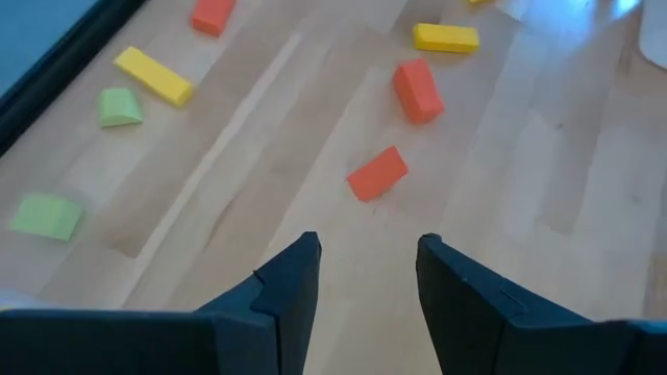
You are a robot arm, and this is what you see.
(1) Imagine someone sliding the yellow block located at (165, 82) over to the light green block located at (47, 217). Right or left, in the image?
Solution: left
(2) vertically in the picture, does the yellow block located at (165, 82) go down or up to reach the light green block located at (47, 217)?
Solution: down
